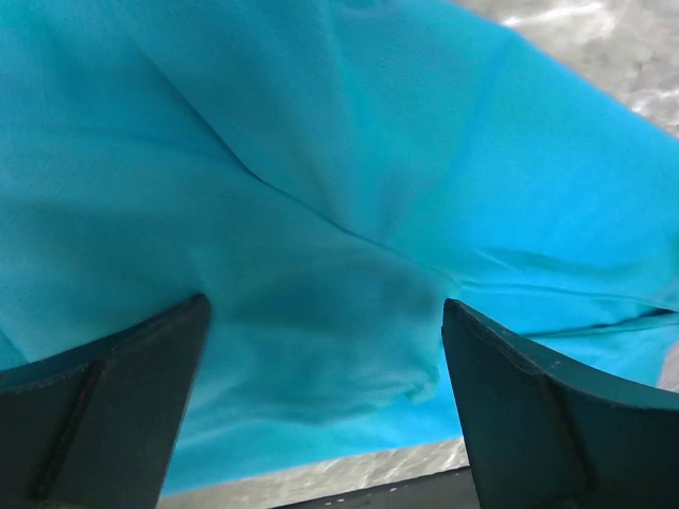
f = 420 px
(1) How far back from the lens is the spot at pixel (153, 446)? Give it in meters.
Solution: 0.111 m
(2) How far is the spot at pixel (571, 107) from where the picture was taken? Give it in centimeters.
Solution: 17.9 cm
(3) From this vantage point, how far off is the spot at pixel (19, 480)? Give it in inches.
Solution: 2.6 in
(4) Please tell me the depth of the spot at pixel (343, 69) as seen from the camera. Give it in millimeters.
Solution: 128 mm
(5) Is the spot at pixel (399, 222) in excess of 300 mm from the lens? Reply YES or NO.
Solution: NO
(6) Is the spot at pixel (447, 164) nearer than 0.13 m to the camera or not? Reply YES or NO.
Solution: NO
